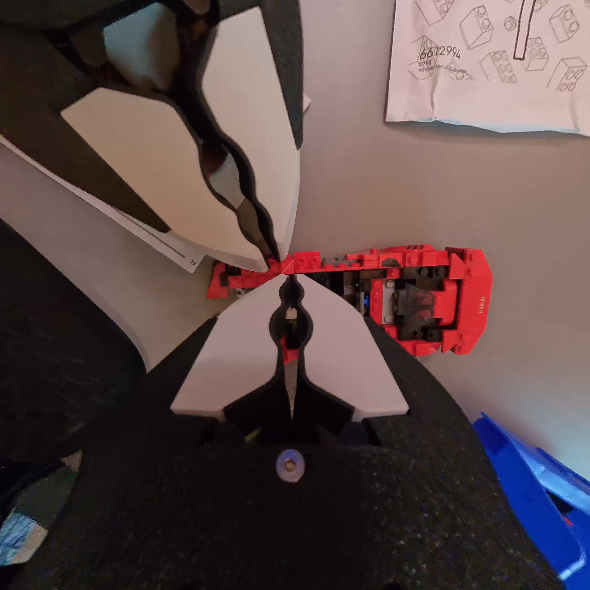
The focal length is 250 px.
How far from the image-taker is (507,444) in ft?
0.506

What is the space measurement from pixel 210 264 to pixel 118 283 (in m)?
0.062

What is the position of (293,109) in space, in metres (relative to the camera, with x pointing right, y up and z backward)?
(-0.001, 0.069, -0.092)

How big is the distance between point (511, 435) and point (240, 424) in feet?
0.665

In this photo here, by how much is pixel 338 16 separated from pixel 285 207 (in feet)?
0.380

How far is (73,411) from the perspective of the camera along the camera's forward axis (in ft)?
0.542

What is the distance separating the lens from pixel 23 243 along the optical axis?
0.149 m

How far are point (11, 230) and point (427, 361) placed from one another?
0.957 ft

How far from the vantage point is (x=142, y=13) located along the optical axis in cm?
7.5

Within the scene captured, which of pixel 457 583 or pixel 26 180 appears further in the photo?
pixel 26 180

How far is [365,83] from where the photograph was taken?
143 mm

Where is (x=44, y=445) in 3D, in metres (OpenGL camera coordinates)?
(-0.172, -0.103, -0.170)

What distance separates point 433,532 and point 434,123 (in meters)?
0.191

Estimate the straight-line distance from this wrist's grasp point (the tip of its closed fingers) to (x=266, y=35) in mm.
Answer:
98

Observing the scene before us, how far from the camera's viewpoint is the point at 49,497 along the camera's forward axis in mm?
257

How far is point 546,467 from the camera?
6.42 inches

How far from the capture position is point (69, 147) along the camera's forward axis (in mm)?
68

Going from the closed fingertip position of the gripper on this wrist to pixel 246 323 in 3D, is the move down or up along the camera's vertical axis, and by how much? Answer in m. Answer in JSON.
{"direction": "down", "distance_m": 0.020}

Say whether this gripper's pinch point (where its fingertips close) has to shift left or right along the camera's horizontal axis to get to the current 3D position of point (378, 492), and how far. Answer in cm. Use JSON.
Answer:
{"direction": "right", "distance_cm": 1.7}

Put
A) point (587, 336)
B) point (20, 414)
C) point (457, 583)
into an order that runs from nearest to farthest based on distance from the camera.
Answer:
point (457, 583) → point (20, 414) → point (587, 336)

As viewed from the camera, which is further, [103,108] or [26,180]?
[26,180]

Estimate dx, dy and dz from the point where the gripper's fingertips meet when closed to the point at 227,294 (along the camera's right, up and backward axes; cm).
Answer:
(-4.1, -0.9, -1.5)

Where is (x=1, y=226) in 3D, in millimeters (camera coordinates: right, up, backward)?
(-172, 40, -145)

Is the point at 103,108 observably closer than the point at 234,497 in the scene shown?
No

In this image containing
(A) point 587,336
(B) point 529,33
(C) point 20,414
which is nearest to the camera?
(B) point 529,33

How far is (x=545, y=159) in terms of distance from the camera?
0.522ft

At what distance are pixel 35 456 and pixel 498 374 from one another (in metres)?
0.350
